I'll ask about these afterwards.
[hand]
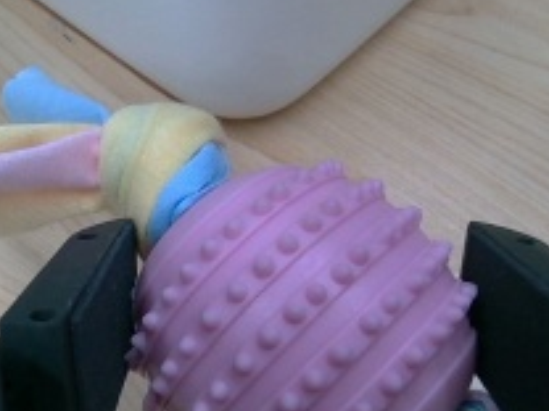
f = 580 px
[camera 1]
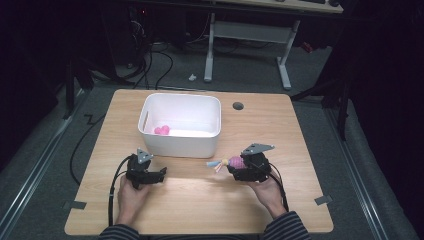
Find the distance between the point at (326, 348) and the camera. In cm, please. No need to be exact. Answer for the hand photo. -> 8 cm.
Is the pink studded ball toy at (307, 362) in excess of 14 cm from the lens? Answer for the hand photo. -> No.
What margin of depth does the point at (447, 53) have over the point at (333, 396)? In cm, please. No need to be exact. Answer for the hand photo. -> 15 cm.
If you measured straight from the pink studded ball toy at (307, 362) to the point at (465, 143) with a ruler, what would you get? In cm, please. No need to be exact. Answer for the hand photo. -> 15 cm.
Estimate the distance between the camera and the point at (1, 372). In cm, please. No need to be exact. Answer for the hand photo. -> 7 cm.
